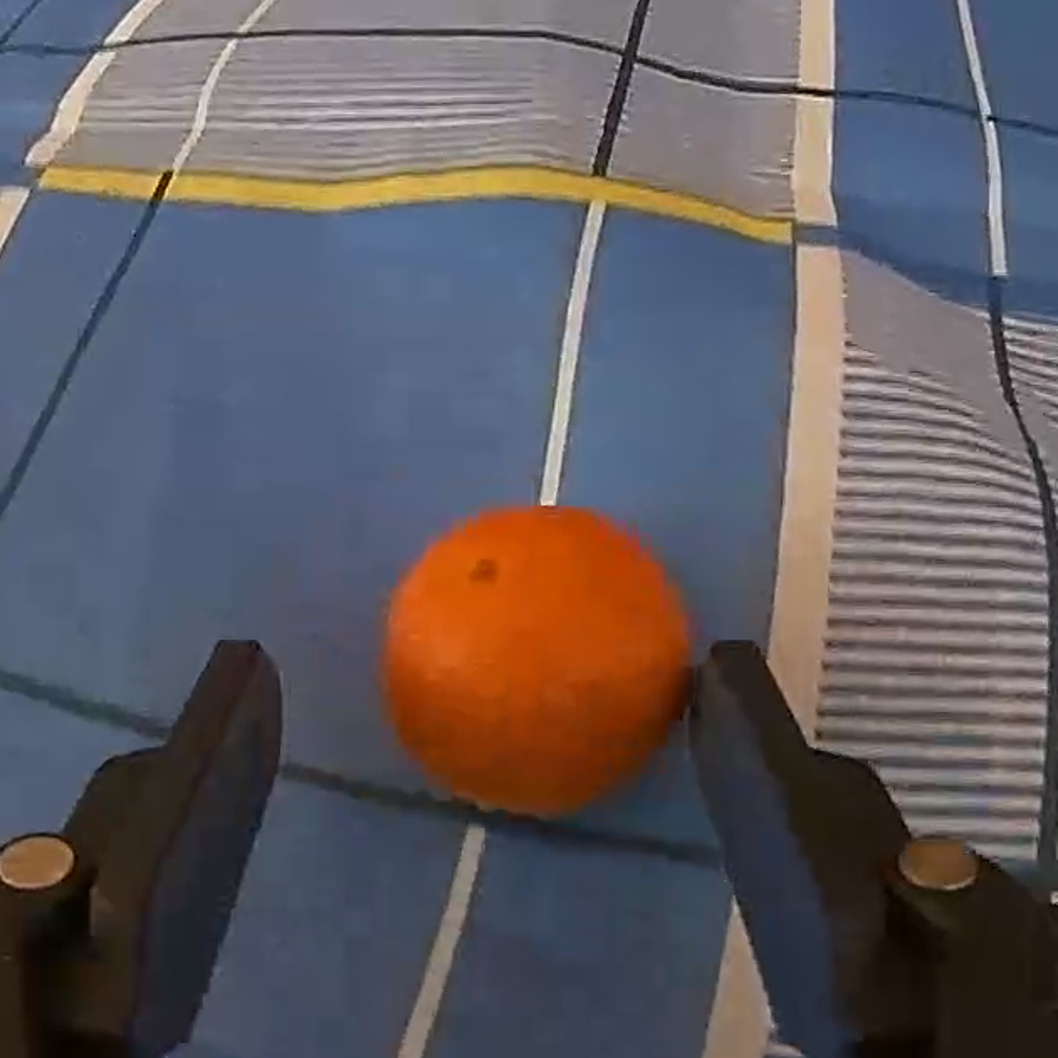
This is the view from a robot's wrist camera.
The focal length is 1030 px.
### What is the distance between the camera and the orange at pixel (538,637) (centimetres)?
10.4 cm

### What's the orange at pixel (538,637)'s width (centimetres)?
3.4 cm

